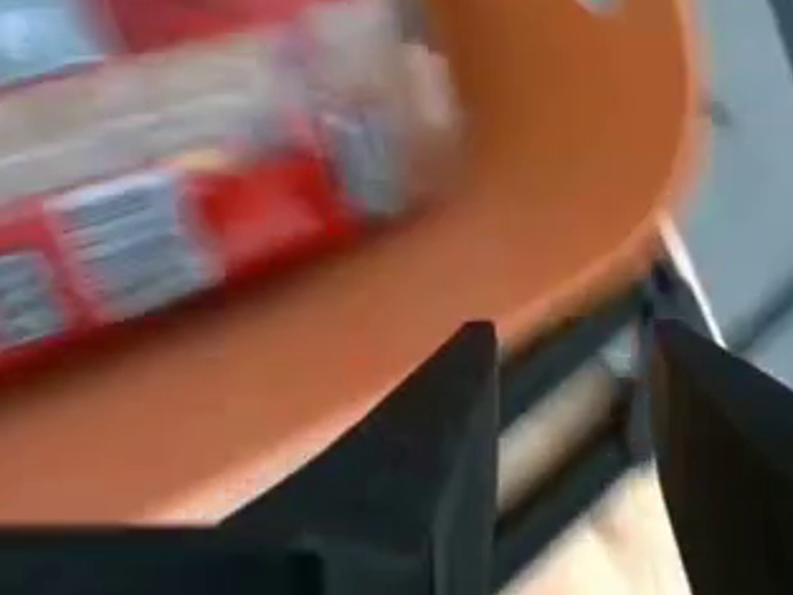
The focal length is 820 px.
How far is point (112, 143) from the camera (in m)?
0.229
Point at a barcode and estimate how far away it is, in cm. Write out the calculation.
Pixel: (140, 256)
Edges: (108, 184), (160, 305)
Size in pixels = √((160 - 108)² + (305 - 184)²) = 132 px
True size ≈ 3.8 cm
Depth = focal length · true size / size in pixels = 820 · 3.8 / 132 = 23.6 cm
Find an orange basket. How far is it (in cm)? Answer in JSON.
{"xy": [150, 434], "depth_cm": 20.0}
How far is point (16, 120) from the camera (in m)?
0.217
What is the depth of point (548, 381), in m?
0.345
